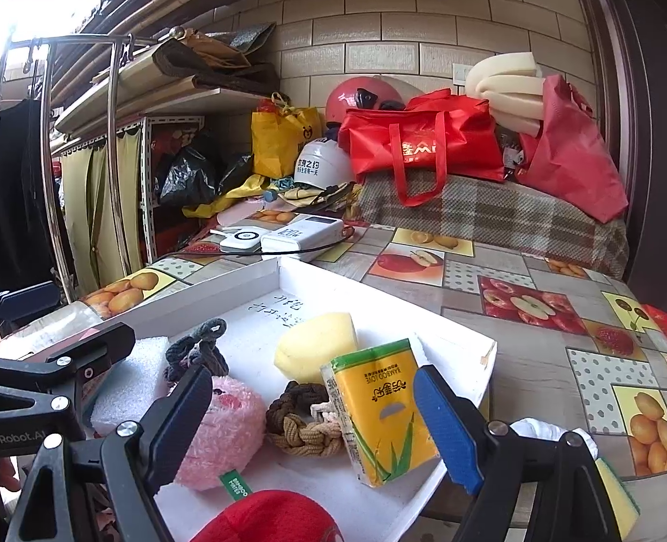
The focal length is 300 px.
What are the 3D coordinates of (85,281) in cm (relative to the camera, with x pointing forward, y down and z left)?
(126.2, 3.5, 142.9)

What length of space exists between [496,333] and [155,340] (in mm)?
332

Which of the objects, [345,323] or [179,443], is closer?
[179,443]

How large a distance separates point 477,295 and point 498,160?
1.475 ft

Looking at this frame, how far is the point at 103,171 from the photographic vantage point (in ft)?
3.186

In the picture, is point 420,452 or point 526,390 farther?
point 526,390

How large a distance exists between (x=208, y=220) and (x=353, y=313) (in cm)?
92.9

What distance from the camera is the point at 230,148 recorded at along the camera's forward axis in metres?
1.136

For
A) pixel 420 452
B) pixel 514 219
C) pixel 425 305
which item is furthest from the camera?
pixel 514 219

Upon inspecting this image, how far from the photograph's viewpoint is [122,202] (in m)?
0.901

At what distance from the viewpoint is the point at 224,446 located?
11.7 cm

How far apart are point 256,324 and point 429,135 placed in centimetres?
57.9

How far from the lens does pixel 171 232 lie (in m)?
1.050

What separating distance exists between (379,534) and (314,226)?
1.366ft

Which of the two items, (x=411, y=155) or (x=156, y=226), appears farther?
(x=156, y=226)

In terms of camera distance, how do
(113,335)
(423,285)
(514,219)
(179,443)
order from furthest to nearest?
(514,219), (423,285), (113,335), (179,443)

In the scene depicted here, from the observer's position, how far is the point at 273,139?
843mm

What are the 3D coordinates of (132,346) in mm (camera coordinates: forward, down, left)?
(121, 38, 102)

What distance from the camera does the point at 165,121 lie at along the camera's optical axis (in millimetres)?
869

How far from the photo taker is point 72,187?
3.566 feet

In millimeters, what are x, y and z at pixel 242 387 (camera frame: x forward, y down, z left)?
(152, 66, 51)

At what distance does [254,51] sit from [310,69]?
0.808ft

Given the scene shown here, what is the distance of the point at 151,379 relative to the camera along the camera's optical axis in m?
0.167
